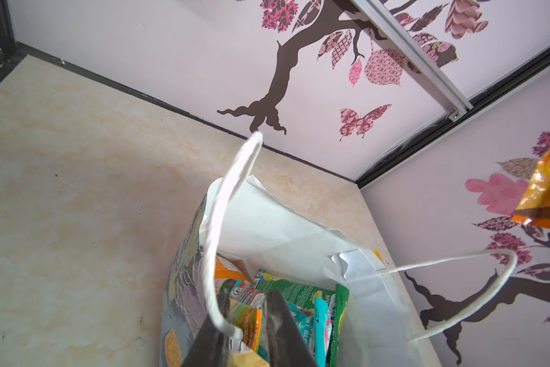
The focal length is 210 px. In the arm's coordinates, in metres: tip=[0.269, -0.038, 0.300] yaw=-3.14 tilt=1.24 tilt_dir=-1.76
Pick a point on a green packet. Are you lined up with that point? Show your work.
Green packet: pixel (298, 293)
Going straight down, the gripper lands at: (139, 360)
Gap right in the image ~ 0.152 m
Gap up in the image ~ 0.059 m
Image right, in the arm's axes = (cos(yaw), sin(yaw)) = (cos(-3.14), sin(-3.14)) = (-1.000, -0.002)
Image up, in the arm's axes = (-sin(yaw), cos(yaw)) = (0.002, -1.000)
Move = gap right * image right + gap up * image up = 0.152 * (-1.000, -0.002) + 0.059 * (0.002, -1.000) = (-0.152, -0.059) m
New position = tip + move = (0.269, -0.038) + (-0.152, -0.059) = (0.117, -0.097) m
Distance to move = sqrt((-0.152)**2 + (-0.059)**2) = 0.163 m
Lined up (within 0.02 m)? 0.163 >= 0.02, so no
